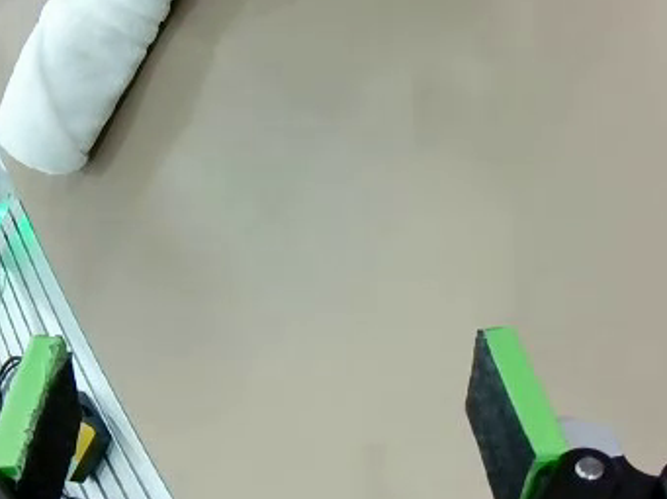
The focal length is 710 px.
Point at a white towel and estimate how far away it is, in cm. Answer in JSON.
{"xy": [94, 34], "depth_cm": 51.3}
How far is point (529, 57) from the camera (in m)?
0.315
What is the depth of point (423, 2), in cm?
36.9
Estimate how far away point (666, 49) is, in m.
0.268
